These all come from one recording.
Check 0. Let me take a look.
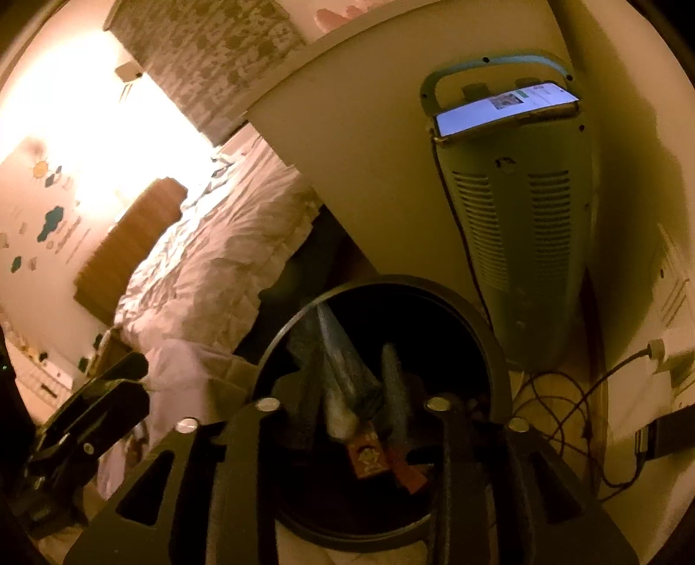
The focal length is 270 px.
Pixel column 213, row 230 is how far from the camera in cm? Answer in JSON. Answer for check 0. {"answer_cm": 112.7}
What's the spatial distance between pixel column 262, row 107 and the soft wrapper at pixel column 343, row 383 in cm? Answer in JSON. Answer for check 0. {"answer_cm": 49.7}
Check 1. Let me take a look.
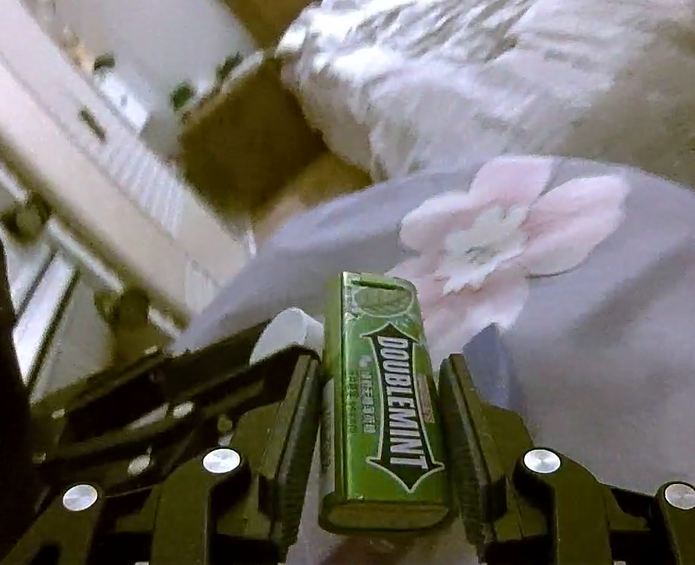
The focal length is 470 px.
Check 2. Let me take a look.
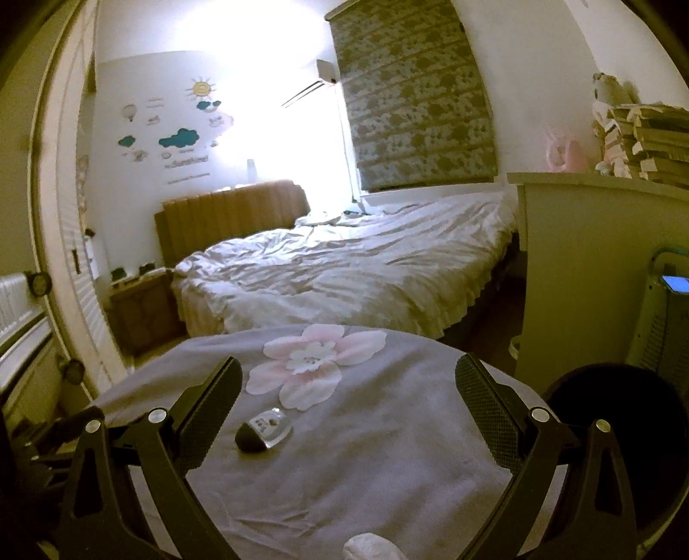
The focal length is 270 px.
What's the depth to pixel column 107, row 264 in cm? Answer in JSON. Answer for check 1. {"answer_cm": 87.9}
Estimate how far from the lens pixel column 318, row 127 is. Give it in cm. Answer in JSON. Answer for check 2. {"answer_cm": 233.4}
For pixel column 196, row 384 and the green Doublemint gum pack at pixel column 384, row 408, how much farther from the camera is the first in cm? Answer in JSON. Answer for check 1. {"answer_cm": 8.5}
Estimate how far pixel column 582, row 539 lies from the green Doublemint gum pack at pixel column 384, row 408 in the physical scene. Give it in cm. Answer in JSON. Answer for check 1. {"answer_cm": 5.7}
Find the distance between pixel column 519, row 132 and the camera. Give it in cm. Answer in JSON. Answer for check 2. {"answer_cm": 119.1}
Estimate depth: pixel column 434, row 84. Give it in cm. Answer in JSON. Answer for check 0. {"answer_cm": 25.6}
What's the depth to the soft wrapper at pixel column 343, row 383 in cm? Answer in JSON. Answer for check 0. {"answer_cm": 11.2}
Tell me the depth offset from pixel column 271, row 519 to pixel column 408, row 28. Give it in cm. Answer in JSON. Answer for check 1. {"answer_cm": 109.7}
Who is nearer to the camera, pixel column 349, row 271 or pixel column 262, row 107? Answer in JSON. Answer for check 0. {"answer": "pixel column 262, row 107"}
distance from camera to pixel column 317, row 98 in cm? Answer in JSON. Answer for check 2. {"answer_cm": 218.9}
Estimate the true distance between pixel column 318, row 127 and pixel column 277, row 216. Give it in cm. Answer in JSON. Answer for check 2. {"answer_cm": 101.2}
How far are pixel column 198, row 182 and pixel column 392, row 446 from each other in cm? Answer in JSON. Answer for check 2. {"answer_cm": 257.9}
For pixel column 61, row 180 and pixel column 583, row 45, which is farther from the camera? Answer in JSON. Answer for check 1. {"answer": "pixel column 61, row 180"}
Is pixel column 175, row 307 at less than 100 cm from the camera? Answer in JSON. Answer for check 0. {"answer": true}
